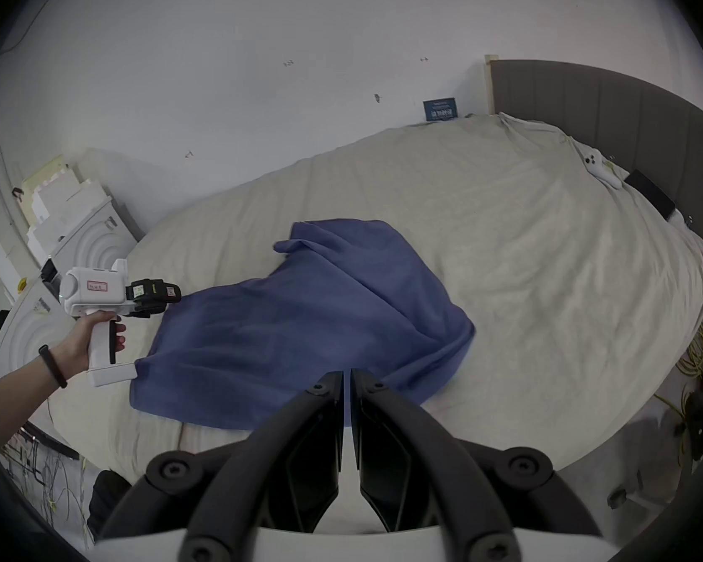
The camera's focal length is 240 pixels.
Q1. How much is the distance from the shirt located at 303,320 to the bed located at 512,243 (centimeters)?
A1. 32.9 cm

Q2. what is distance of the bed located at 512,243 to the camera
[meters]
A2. 0.313 m

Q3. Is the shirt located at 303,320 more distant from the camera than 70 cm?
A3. no

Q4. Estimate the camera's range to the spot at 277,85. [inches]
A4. 31.1 in

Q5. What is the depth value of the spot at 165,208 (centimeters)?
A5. 109.7 cm

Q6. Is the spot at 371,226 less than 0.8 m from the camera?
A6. yes

